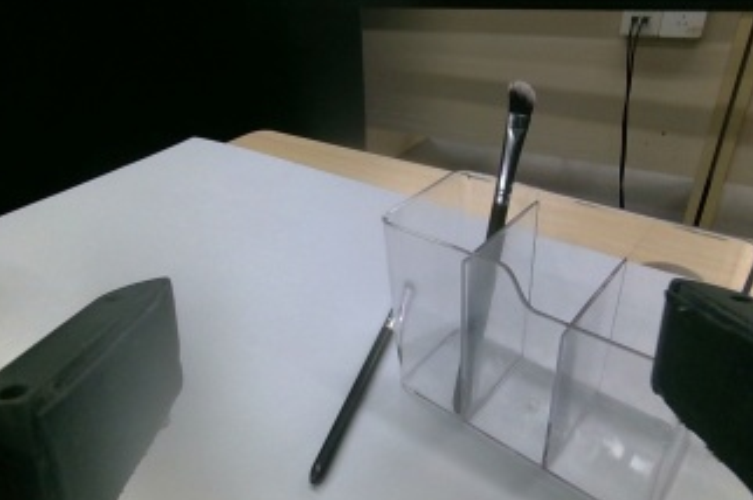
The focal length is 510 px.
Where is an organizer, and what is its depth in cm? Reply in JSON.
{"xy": [527, 307], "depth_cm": 18.2}
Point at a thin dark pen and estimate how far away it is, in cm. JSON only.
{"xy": [333, 445], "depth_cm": 23.9}
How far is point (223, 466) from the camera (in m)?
0.240
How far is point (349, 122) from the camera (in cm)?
139.1
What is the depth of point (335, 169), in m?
0.567
